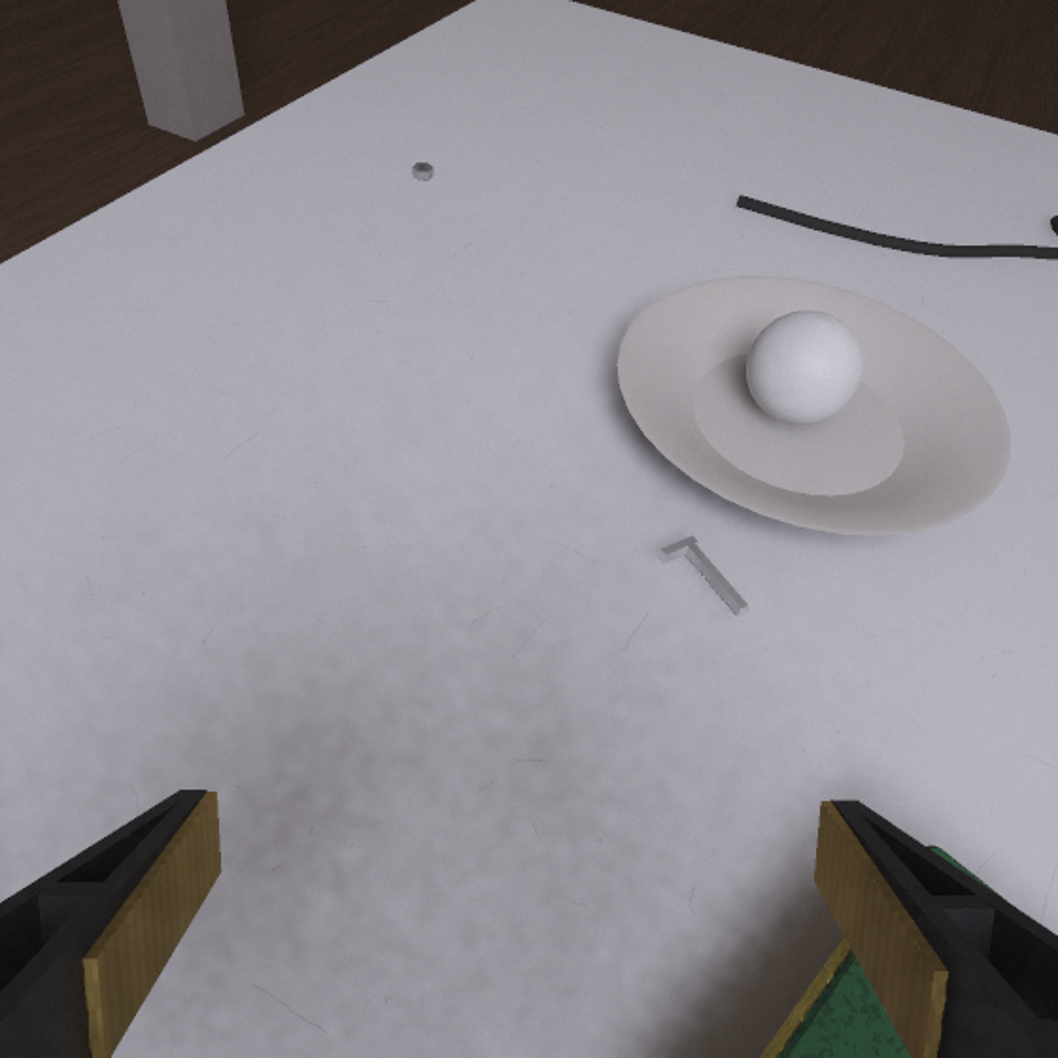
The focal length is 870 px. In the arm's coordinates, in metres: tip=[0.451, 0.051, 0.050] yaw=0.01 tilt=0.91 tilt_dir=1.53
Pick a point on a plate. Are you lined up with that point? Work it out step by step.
Plate: pixel (837, 467)
Spot straight below the gripper: (491, 982)
Error right in the picture: about 0.124 m
Error up in the picture: about 0.181 m
Picture right, in the arm's axes = (cos(yaw), sin(yaw)) = (cos(0.01), sin(0.01)) = (1.000, 0.010)
Picture up, in the arm's axes = (-sin(yaw), cos(yaw)) = (-0.010, 1.000)
Move = error right * picture right + error up * picture up = 0.124 * (1.000, 0.010) + 0.181 * (-0.010, 1.000) = (0.122, 0.182) m
New position = tip + move = (0.451, 0.051) + (0.122, 0.182) = (0.573, 0.233) m
Length of the move = sqrt(0.122^2 + 0.182^2) = 0.219 m
Lined up (within 0.02 m)? 0.219 >= 0.02, so no
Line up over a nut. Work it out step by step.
Nut: pixel (422, 170)
Spot straight below the gripper: (491, 982)
Error right in the picture: about -0.051 m
Error up in the picture: about 0.380 m
Picture right, in the arm's axes = (cos(yaw), sin(yaw)) = (cos(0.01), sin(0.01)) = (1.000, 0.010)
Picture up, in the arm's axes = (-sin(yaw), cos(yaw)) = (-0.010, 1.000)
Move = error right * picture right + error up * picture up = -0.051 * (1.000, 0.010) + 0.380 * (-0.010, 1.000) = (-0.055, 0.379) m
New position = tip + move = (0.451, 0.051) + (-0.055, 0.379) = (0.396, 0.430) m
Length of the move = sqrt((-0.055)^2 + 0.379^2) = 0.383 m
Lined up already (within 0.02 m)? 0.383 >= 0.02, so no
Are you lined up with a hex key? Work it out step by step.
Hex key: pixel (705, 571)
Spot straight below the gripper: (491, 982)
Error right in the picture: about 0.066 m
Error up in the picture: about 0.126 m
Picture right, in the arm's axes = (cos(yaw), sin(yaw)) = (cos(0.01), sin(0.01)) = (1.000, 0.010)
Picture up, in the arm's axes = (-sin(yaw), cos(yaw)) = (-0.010, 1.000)
Move = error right * picture right + error up * picture up = 0.066 * (1.000, 0.010) + 0.126 * (-0.010, 1.000) = (0.065, 0.127) m
New position = tip + move = (0.451, 0.051) + (0.065, 0.127) = (0.516, 0.178) m
Length of the move = sqrt(0.065^2 + 0.127^2) = 0.143 m
Lined up (within 0.02 m)? 0.143 >= 0.02, so no
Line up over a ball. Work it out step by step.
Ball: pixel (803, 367)
Spot straight below the gripper: (491, 982)
Error right in the picture: about 0.103 m
Error up in the picture: about 0.196 m
Picture right, in the arm's axes = (cos(yaw), sin(yaw)) = (cos(0.01), sin(0.01)) = (1.000, 0.010)
Picture up, in the arm's axes = (-sin(yaw), cos(yaw)) = (-0.010, 1.000)
Move = error right * picture right + error up * picture up = 0.103 * (1.000, 0.010) + 0.196 * (-0.010, 1.000) = (0.101, 0.197) m
New position = tip + move = (0.451, 0.051) + (0.101, 0.197) = (0.552, 0.248) m
Length of the move = sqrt(0.101^2 + 0.197^2) = 0.221 m
Lined up already (within 0.02 m)? 0.221 >= 0.02, so no
